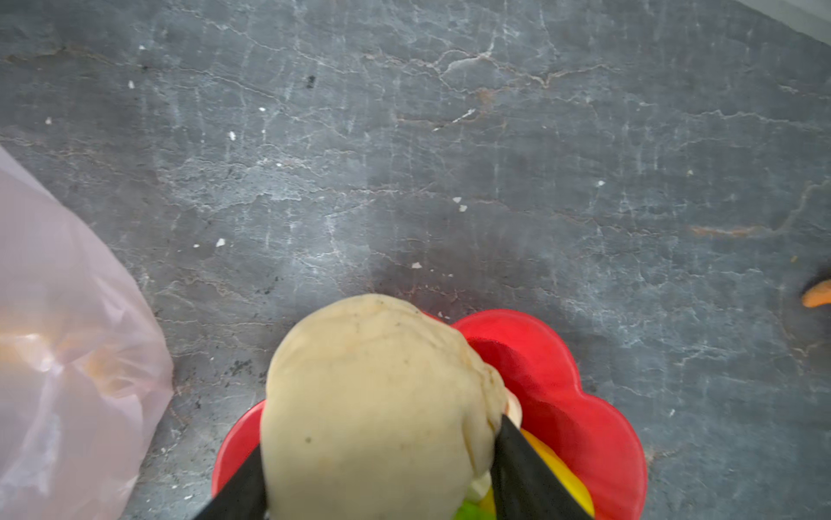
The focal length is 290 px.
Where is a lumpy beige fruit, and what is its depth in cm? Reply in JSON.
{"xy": [385, 405], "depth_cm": 7.1}
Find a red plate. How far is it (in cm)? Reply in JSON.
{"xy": [590, 434], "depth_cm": 18.2}
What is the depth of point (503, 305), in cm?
21.6
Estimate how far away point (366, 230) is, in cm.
20.7
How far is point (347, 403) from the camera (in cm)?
7.1
